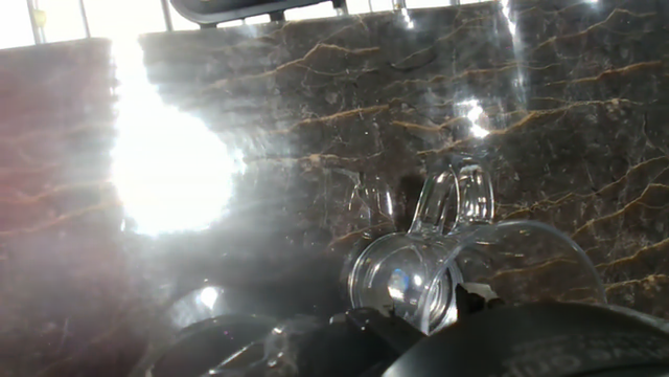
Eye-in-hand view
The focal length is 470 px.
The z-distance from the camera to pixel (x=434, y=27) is 34.5 centimeters.
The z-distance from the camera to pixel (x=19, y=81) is 26.5 centimeters.
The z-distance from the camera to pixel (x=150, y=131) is 28.4 centimeters.
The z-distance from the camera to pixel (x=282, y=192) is 30.5 centimeters.
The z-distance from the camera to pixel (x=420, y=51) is 34.0 centimeters.
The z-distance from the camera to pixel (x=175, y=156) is 28.7 centimeters.
